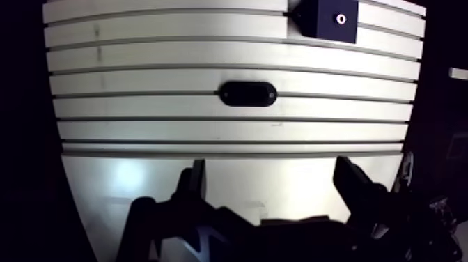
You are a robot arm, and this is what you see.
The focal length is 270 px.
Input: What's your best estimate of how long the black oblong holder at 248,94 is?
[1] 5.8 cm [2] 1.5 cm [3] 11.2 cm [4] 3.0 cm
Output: [3] 11.2 cm
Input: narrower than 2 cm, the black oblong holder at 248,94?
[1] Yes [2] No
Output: [2] No
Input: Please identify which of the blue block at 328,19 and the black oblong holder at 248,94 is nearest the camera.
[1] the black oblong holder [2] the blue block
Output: [2] the blue block
